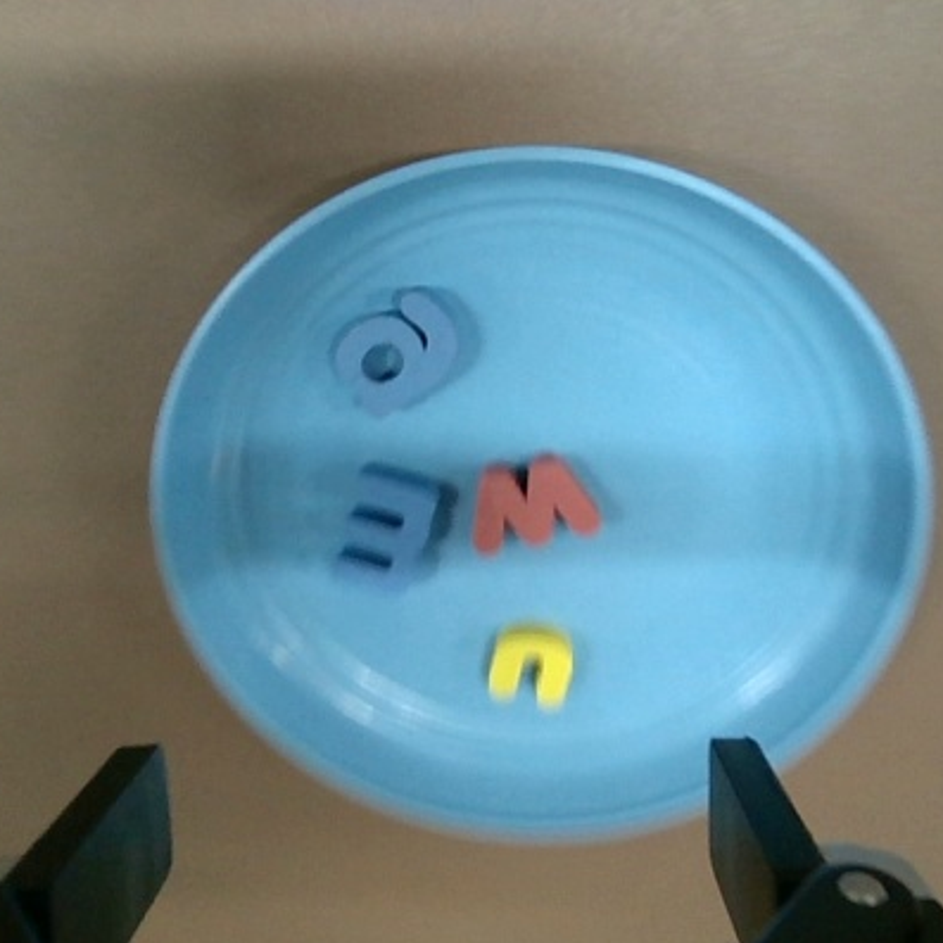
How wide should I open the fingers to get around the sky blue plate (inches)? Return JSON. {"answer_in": 7.7}
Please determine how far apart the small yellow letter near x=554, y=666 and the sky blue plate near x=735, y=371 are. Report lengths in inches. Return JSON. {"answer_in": 3.9}
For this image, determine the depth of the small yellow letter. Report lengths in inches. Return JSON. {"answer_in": 10.4}
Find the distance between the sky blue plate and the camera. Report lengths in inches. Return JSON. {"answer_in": 9.3}
